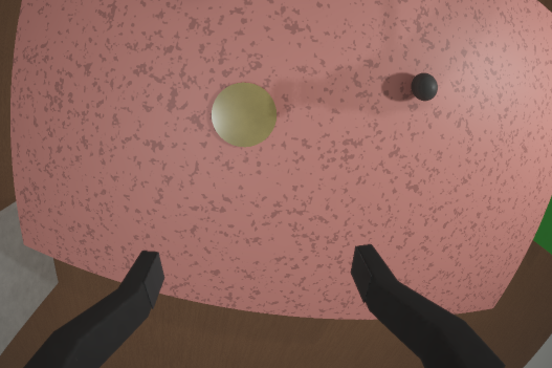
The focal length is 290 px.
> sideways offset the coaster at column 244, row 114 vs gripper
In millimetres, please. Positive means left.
12
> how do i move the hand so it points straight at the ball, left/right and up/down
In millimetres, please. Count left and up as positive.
[-228, 82]
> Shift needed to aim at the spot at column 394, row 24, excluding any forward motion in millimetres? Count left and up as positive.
[-198, 166]
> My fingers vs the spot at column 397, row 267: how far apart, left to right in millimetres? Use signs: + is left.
-261
